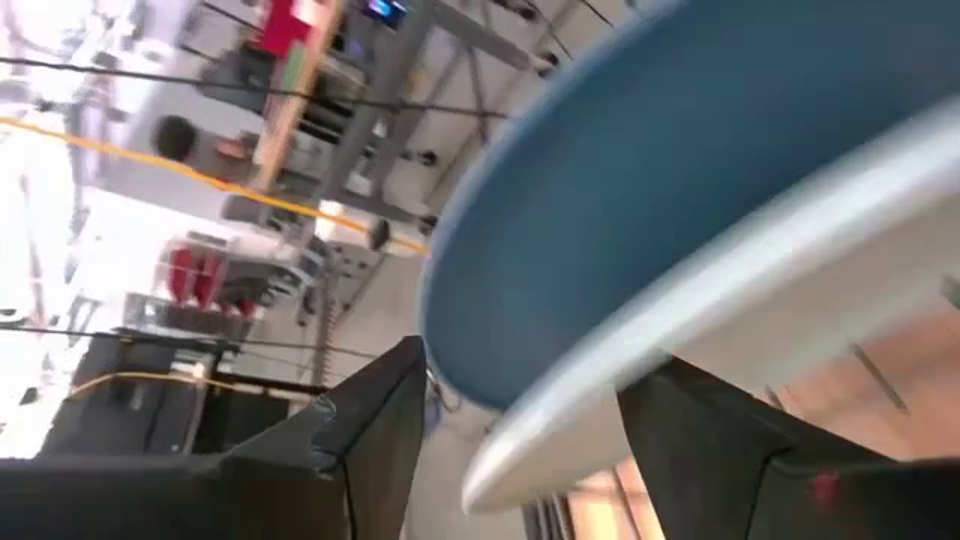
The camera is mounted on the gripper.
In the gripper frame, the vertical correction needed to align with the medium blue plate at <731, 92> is 0.06 m up.
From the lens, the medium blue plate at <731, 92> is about 0.13 m away.
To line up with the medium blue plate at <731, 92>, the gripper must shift right.
